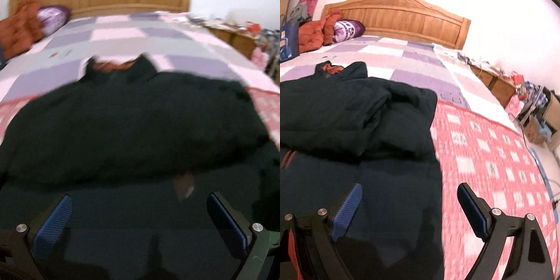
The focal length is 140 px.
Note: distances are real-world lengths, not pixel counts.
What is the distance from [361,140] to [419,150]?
86 millimetres

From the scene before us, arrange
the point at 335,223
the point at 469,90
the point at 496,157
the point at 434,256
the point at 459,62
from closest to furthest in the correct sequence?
the point at 335,223, the point at 434,256, the point at 496,157, the point at 469,90, the point at 459,62

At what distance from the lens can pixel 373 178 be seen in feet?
0.542

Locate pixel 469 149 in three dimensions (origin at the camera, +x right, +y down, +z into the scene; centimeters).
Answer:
(12.0, 2.2, 31.2)

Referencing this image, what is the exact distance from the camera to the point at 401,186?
0.168 meters

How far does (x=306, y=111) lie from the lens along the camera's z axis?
0.152 meters

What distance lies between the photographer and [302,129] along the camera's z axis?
145 mm

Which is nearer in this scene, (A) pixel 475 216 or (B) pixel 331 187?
(A) pixel 475 216

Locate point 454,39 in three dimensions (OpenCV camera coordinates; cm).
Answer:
(48.4, -133.7, 137.6)

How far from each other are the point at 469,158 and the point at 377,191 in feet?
0.704

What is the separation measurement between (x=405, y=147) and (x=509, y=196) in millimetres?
270

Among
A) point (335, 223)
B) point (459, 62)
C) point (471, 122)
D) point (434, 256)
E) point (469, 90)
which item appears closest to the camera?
point (335, 223)

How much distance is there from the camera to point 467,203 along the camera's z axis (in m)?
0.084

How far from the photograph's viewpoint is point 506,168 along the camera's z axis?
1.027 ft

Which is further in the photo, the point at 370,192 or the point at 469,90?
the point at 469,90

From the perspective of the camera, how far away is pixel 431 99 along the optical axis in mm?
285

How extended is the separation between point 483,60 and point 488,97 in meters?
1.333

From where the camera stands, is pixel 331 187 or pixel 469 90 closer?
pixel 331 187

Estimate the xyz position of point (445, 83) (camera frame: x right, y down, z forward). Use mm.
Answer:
(125, -274, 599)

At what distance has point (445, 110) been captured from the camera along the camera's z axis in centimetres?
41.0

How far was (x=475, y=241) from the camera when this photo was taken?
0.160m

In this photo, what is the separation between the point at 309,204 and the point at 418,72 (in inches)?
25.92

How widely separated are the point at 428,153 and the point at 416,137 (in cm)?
3.5
